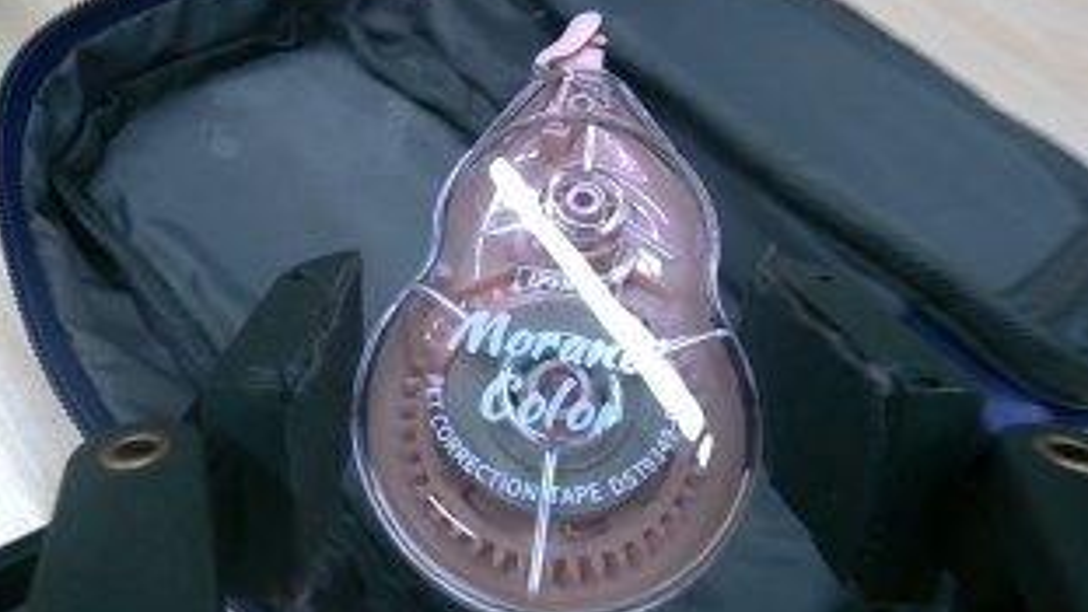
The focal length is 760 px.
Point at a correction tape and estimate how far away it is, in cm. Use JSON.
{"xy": [554, 431], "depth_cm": 7.8}
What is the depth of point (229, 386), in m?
0.069
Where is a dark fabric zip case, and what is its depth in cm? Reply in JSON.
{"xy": [246, 106], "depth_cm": 21.0}
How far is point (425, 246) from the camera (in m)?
0.191
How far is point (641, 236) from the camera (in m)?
0.089
